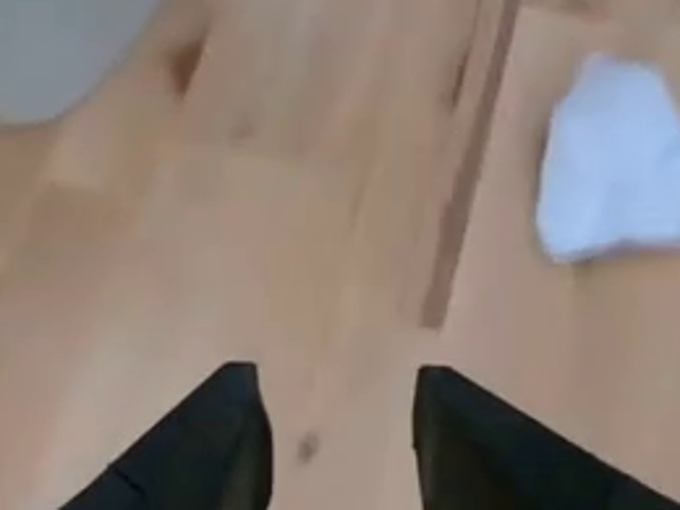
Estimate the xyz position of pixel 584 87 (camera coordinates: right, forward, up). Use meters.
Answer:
(0.107, 0.386, 0.074)

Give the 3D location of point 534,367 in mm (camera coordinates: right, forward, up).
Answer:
(75, 339, -44)

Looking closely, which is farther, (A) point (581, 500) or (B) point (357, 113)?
(B) point (357, 113)

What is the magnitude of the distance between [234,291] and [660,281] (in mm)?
174

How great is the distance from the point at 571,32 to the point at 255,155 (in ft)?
0.52

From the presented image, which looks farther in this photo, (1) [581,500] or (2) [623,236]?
(2) [623,236]

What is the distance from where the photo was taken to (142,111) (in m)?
0.36

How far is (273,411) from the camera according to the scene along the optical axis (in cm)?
32.3

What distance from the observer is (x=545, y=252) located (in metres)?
0.36

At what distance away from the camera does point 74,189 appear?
1.141ft

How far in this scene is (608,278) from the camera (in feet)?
1.17

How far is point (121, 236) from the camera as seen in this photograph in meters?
0.34

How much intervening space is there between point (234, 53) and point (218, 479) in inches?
12.84

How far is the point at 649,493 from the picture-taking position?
72 mm

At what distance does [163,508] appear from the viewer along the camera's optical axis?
66 mm

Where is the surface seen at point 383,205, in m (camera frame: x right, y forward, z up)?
(0.017, 0.358, 0.021)

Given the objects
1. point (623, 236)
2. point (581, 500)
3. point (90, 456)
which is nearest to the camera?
point (581, 500)

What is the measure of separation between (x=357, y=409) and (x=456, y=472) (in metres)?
0.24

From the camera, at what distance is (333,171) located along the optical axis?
0.36 meters

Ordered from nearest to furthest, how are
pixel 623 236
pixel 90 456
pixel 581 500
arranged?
pixel 581 500 → pixel 90 456 → pixel 623 236

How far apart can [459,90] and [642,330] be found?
128mm

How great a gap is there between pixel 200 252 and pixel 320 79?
96 mm
